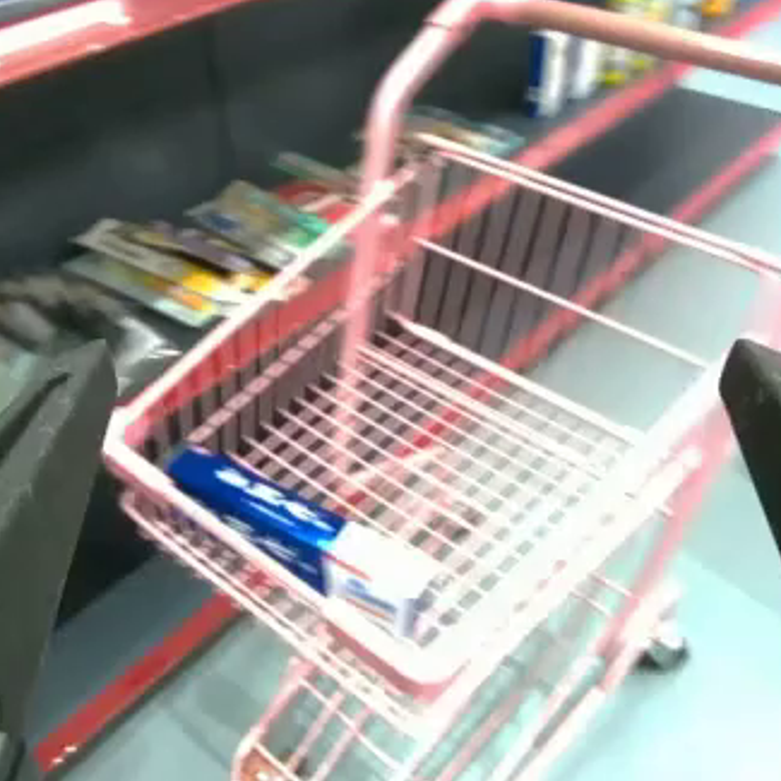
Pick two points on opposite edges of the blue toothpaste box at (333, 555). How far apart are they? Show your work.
True size ≈ 22.8 cm
Opposite edges: (169, 473), (422, 600)
Apparent size = √((422 − 169)² + (600 − 473)²) = 283 px
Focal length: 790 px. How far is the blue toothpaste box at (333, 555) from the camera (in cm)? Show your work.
Distance from the camera = focal length × true size ÷ apparent size = 790 × 22.8 ÷ 283 = 63.6 cm
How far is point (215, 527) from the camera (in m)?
0.575
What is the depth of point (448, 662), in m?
0.466
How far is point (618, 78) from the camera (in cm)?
140.2
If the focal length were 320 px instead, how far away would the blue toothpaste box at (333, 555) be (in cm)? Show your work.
Distance from the camera = focal length × true size ÷ apparent size = 320 × 22.8 ÷ 283 = 25.8 cm
